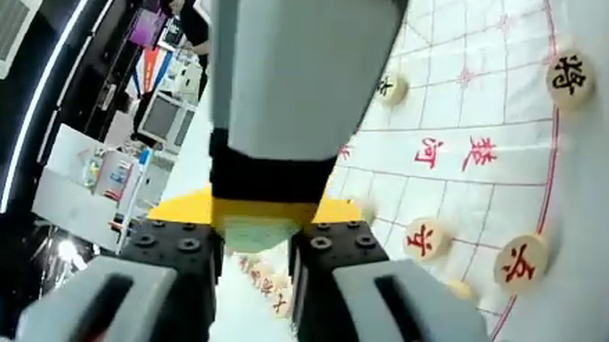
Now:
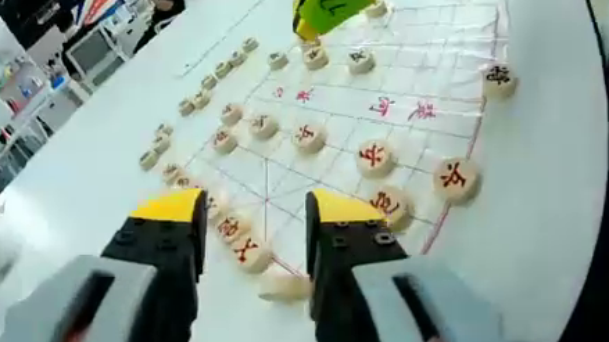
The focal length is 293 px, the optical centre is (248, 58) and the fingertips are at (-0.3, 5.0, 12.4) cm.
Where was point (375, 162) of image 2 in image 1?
[425, 250]
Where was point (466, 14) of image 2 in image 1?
out of view
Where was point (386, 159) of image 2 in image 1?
[439, 243]
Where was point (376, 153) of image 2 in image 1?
[426, 237]
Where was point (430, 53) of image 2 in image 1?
[470, 51]
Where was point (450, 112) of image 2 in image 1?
[514, 148]
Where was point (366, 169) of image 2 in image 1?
[417, 258]
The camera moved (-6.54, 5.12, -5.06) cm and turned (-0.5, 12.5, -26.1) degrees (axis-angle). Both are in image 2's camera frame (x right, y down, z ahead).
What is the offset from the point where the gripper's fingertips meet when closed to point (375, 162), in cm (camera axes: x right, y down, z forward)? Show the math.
In image 1: (425, 250)
Lens distortion: large, but it has little effect on this depth
With the camera's turn undone = (425, 250) rotated by (0.5, -12.5, 26.1) degrees = (258, 274)
Parallax in x = 258 − 375 = -117 px
Pixels from centre = 258 − 248 = 10 px
Depth = (focal length × move right − pixels from centre × move ahead) ÷ parallax = (293 × (-6.54) − 10 × (-5.06)) ÷ (-117) = (-1916.22 − (-50.6)) ÷ (-117) = -1865.62 ÷ (-117) = 15.9 cm
Right of the camera ≈ 7.8 cm
Down from the camera ≈ 6.4 cm
From the fingertips = (right, down, depth) − fingertips = (7.8, 6.4, 15.9) − (-0.3, 5.0, 12.4) = (8.1, 1.4, 3.5) cm
If I closed now, would that point be between the fingertips? no
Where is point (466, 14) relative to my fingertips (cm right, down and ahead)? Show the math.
In image 1: out of view, so can't triangulate
Depth by eye ≈ 21.7 cm
Right of the camera ≈ 20.6 cm
Down from the camera ≈ -4.2 cm
From the fingertips = (right, down, depth) − fingertips = (20.6, -4.2, 21.7) − (-0.3, 5.0, 12.4) = (20.9, -9.2, 9.3) cm
If I closed now, would that point be between the fingertips? no
